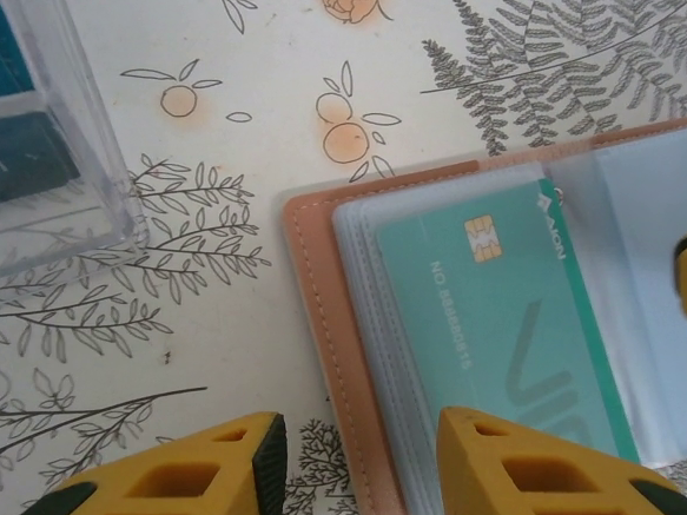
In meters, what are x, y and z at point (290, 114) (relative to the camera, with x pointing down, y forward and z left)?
(-0.037, 0.122, 0.014)

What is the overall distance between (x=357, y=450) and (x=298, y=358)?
2.7 centimetres

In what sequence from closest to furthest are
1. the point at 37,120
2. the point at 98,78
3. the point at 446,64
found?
the point at 37,120, the point at 98,78, the point at 446,64

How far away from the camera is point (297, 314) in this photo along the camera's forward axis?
116mm

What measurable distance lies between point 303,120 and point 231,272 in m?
0.044

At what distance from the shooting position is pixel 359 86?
128 mm

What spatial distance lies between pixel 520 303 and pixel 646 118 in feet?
0.295

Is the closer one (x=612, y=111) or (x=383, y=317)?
(x=383, y=317)

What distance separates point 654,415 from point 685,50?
13.0 cm

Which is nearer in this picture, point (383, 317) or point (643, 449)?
point (383, 317)

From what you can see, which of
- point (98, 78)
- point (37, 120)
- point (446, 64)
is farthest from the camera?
point (446, 64)

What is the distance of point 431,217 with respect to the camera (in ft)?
0.386

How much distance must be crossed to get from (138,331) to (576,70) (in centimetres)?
15.3

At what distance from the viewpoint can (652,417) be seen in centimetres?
13.7

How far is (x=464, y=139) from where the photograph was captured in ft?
0.444

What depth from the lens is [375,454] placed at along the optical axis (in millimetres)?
114

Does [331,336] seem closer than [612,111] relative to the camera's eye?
Yes

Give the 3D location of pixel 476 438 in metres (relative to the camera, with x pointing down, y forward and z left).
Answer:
(0.030, 0.075, -0.022)

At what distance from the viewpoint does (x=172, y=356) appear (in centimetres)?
10.7

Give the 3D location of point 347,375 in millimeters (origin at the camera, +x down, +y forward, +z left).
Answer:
(29, 115, -1)

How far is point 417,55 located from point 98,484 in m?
0.127

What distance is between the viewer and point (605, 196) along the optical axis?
0.139 metres

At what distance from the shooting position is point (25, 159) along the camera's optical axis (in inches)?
3.28
